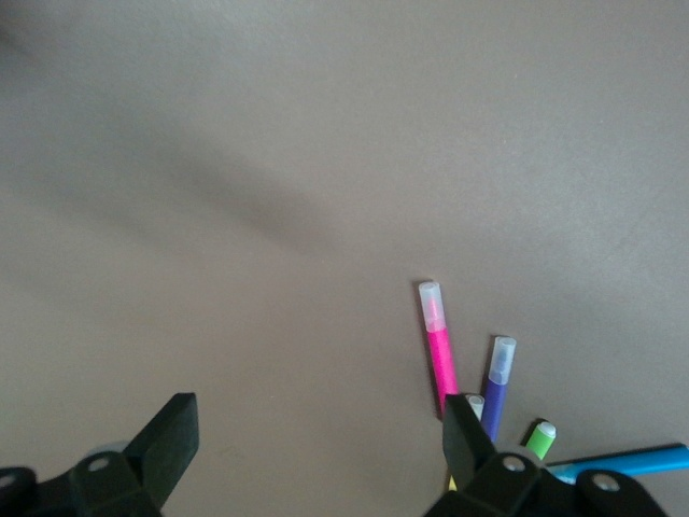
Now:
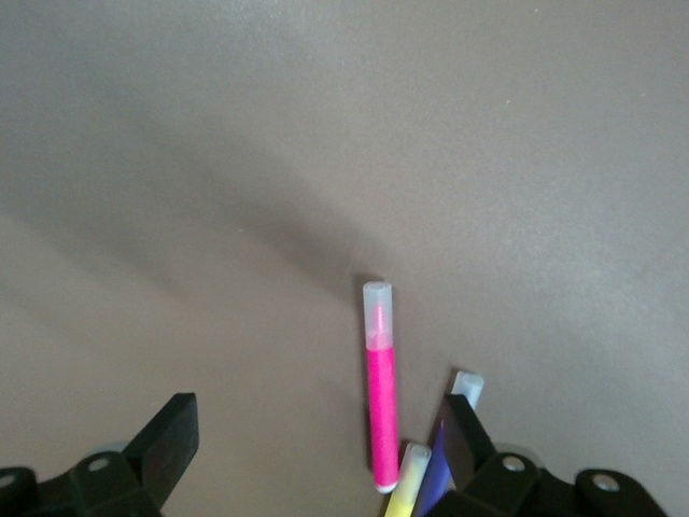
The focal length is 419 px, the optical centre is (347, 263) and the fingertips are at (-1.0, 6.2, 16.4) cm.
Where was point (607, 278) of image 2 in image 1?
[596, 252]
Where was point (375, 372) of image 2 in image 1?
[435, 347]
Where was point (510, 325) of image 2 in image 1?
[529, 298]
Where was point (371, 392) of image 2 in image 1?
[434, 363]
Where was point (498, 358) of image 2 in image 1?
[524, 322]
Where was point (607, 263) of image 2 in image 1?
[594, 242]
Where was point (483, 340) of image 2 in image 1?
[511, 311]
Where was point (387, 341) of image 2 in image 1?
[441, 324]
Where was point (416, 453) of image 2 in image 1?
[473, 401]
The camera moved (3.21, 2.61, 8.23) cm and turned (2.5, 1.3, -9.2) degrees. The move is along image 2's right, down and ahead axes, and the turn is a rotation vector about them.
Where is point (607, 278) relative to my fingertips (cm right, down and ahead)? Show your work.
In image 1: (596, 252)
Lens distortion: small
Corrected for the turn = (596, 252) rotated by (-2.5, -1.3, 9.2) degrees = (581, 309)
Disparity in y = 309 - 278 = 31 px
Pixels from centre = 309 - 263 = 46 px
Depth = (focal length · move down - pixels from centre · move ahead) / disparity = (419 · 2.61 - 46 · 8.23) / 31 = (1093.59 - 378.58) / 31 = 715.01 / 31 = 23.1 cm
Right of the camera ≈ 14.5 cm
Down from the camera ≈ 0.8 cm
From the fingertips = (right, down, depth) - fingertips = (14.5, 0.8, 23.1) - (-1.0, 6.2, 16.4) = (15.5, -5.4, 6.7) cm
If I closed now, would that point be between the fingertips? no
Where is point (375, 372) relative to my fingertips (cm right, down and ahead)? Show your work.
In image 1: (435, 347)
Lens distortion: small
Corrected for the turn = (435, 347) rotated by (-2.5, -1.3, 9.2) degrees = (410, 378)
Disparity in x = 410 - 375 = 35 px
Pixels from centre = 410 - 347 = 63 px
Depth = (focal length · move right - pixels from centre · move ahead) / disparity = (419 · 3.21 - 63 · 8.23) / 35 = (1344.99 - 518.49) / 35 = 826.5 / 35 = 23.6 cm
Right of the camera = (x - centre x) · depth / focal length = (375 - 347) · 23.6 / 419 = 1.6 cm
Down from the camera = (y - centre y) · depth / focal length = (372 - 263) · 23.6 / 419 = 6.1 cm
From the fingertips = (right, down, depth) - fingertips = (1.6, 6.1, 23.6) - (-1.0, 6.2, 16.4) = (2.6, -0.1, 7.2) cm
If I closed now, would that point be between the fingertips? no
